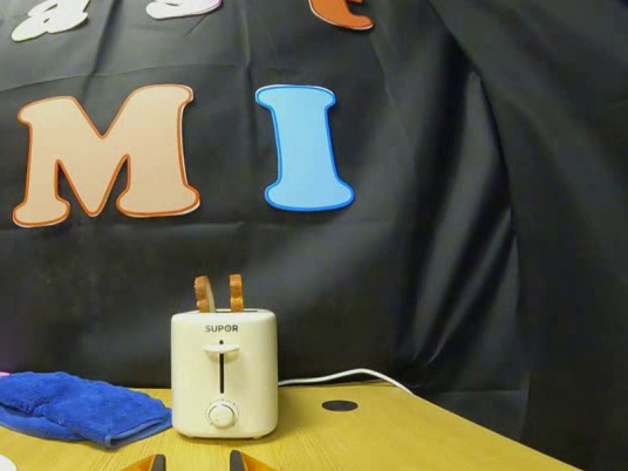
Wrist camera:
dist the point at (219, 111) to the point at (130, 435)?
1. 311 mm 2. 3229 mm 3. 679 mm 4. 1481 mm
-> 3.
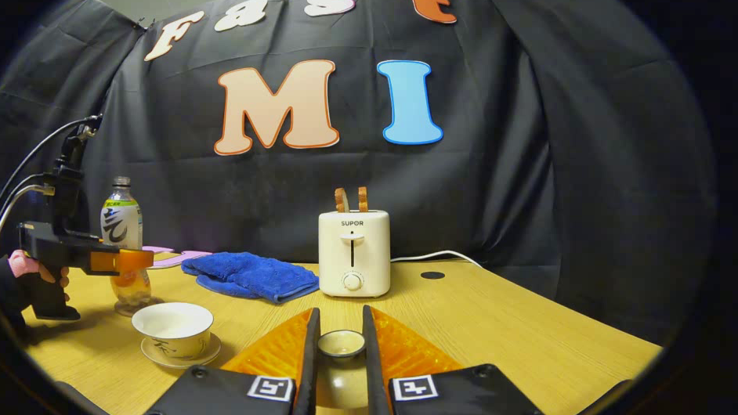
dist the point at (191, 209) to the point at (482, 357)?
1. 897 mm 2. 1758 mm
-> 1.
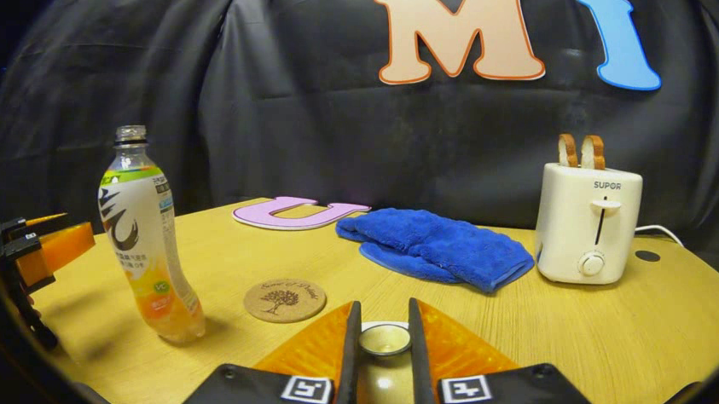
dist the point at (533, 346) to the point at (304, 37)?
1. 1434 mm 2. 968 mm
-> 2.
